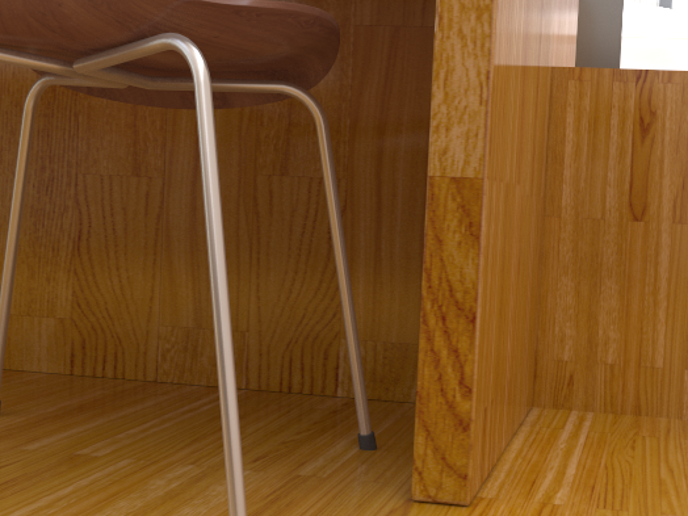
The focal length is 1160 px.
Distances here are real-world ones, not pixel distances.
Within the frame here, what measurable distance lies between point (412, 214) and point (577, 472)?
17.0 inches

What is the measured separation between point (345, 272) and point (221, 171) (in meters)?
0.39

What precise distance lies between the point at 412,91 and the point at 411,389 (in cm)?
36

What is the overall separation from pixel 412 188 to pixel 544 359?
26 cm

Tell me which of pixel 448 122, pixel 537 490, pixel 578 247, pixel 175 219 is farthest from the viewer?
pixel 175 219

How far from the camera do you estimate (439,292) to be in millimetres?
938

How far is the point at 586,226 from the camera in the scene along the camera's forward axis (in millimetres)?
1387

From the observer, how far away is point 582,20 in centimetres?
382

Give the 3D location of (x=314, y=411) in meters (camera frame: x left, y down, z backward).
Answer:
(0.03, 0.18, -1.34)

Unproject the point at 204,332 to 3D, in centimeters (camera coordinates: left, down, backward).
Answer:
(17, 9, -148)

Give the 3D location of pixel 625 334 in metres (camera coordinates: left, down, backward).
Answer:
(-0.34, 0.09, -1.38)

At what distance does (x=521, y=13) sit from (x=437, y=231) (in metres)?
0.27

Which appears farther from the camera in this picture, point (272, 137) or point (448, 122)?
point (272, 137)

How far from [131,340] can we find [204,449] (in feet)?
1.35

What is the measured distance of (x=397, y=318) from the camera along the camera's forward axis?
1413 mm

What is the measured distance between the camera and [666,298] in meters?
1.36

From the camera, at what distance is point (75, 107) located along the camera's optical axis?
1.51 metres

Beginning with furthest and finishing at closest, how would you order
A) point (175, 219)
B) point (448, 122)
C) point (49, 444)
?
point (175, 219) > point (49, 444) > point (448, 122)

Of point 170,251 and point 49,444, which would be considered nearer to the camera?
point 49,444

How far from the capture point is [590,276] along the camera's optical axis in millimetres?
1387

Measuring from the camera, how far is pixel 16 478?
1.00 metres

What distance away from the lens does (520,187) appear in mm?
1149

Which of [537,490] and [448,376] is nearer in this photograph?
[448,376]
